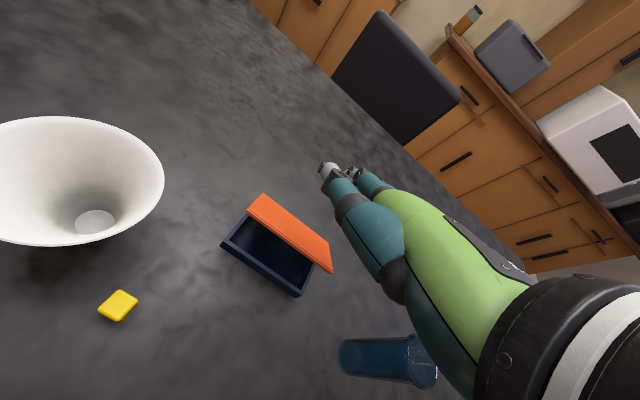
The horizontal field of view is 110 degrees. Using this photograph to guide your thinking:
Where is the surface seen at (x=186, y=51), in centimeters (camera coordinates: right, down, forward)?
(-25.6, -28.4, 43.5)

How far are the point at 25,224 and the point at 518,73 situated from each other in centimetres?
198.3

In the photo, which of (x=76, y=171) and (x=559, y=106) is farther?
(x=559, y=106)

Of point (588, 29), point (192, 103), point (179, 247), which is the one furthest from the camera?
point (588, 29)

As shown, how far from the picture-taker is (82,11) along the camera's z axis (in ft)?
1.161

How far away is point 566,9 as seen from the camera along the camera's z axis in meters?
1.488

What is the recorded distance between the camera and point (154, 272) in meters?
0.254

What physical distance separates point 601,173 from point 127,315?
235.4 centimetres

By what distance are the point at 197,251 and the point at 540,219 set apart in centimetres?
257.4

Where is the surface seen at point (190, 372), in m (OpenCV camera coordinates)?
(-0.133, 0.177, 0.233)

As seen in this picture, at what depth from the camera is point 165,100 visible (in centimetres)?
36.2

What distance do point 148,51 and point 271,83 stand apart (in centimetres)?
23.3

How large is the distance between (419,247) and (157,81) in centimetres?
46.5

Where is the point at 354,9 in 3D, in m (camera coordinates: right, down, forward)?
(0.258, -1.427, 1.702)

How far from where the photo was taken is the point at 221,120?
15.93 inches

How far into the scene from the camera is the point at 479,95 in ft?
4.943

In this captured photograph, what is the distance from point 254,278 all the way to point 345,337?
0.166 m

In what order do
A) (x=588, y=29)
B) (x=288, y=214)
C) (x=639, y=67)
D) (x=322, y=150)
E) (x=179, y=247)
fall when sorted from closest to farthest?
(x=179, y=247) → (x=288, y=214) → (x=322, y=150) → (x=588, y=29) → (x=639, y=67)

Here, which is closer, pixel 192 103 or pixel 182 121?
pixel 182 121

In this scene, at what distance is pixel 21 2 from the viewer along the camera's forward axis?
310 millimetres

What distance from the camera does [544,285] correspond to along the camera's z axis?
0.197ft

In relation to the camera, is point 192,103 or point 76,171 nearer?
point 76,171

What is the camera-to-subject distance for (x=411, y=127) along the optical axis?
0.899 meters
